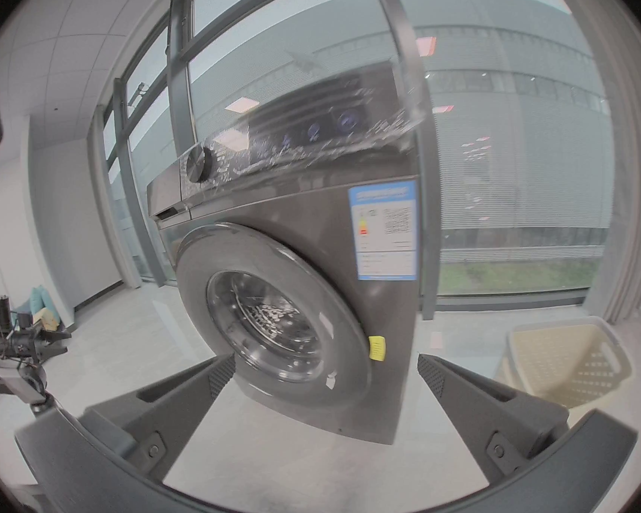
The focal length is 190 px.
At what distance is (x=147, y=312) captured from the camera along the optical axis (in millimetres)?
1501

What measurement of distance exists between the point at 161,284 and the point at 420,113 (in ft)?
9.432

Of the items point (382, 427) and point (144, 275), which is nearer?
point (382, 427)

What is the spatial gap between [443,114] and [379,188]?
80.8 centimetres

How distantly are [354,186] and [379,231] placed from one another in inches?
2.11

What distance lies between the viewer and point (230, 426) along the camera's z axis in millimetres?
541

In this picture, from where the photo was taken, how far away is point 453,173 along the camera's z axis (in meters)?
0.703

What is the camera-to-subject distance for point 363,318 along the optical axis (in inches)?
10.21

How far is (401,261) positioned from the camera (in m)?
0.206

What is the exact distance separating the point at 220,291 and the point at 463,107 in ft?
3.539

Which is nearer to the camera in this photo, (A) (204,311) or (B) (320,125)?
(B) (320,125)

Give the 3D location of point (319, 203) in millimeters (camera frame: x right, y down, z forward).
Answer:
(-1, -60, 216)

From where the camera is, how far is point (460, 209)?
753 millimetres

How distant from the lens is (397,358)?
0.862ft

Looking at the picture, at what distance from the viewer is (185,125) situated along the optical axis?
1.063 metres

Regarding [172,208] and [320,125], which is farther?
[172,208]

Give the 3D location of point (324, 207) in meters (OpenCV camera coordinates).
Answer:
(0.004, -0.055, 0.216)
